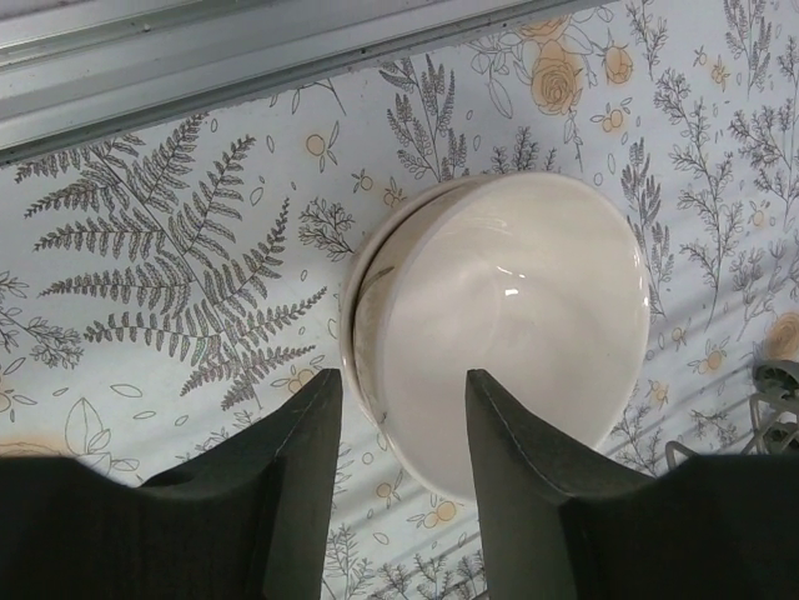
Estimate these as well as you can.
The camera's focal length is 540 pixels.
With the gripper as reference, the white bowl located at (502,290) sits to the right.
The white bowl located at (502,290) lies at roughly 243 mm from the camera.
